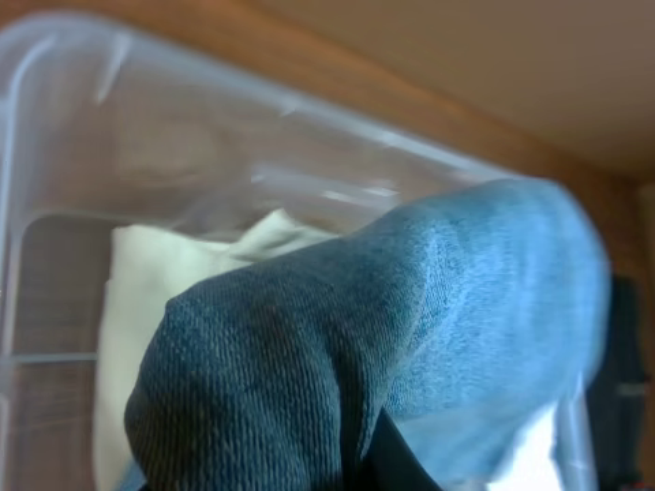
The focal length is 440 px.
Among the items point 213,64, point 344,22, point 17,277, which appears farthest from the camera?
point 344,22

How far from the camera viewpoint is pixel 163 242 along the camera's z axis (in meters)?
0.235

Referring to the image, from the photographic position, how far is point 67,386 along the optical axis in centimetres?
20.8

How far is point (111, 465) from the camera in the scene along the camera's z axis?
21.0 centimetres

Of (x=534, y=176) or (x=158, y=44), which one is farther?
(x=534, y=176)

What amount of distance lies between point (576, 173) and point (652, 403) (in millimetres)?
358

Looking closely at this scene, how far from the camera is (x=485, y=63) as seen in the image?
434 mm

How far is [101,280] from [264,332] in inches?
7.34

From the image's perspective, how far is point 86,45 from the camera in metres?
0.115

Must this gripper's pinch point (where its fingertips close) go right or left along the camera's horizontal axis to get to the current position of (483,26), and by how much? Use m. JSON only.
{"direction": "right", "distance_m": 0.138}

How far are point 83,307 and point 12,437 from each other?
65mm

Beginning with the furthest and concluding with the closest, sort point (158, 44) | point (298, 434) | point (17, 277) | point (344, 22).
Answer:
point (344, 22) > point (158, 44) > point (17, 277) > point (298, 434)

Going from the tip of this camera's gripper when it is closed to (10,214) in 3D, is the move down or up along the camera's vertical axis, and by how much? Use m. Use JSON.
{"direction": "up", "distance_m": 0.049}

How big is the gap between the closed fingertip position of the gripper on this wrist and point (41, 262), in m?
0.179

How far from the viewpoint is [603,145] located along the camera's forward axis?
65.3 cm

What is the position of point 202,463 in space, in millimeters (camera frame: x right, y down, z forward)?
(-18, 31, 61)

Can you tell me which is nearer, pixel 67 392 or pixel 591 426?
pixel 67 392

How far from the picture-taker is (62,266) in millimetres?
216

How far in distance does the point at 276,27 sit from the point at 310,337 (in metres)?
0.328

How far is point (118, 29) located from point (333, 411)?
10.95 inches

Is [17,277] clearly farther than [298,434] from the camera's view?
Yes

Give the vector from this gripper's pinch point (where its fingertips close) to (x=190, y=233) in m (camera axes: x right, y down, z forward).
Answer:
(-0.069, -0.040, 0.149)

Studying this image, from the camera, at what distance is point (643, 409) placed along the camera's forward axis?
0.536 metres

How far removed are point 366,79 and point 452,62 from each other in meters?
0.090

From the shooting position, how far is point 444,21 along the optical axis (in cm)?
37.0

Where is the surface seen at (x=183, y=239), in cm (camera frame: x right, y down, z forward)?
(-8.0, -0.3, 23.9)

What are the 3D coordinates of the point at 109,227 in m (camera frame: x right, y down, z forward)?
(-0.119, -0.010, 0.233)
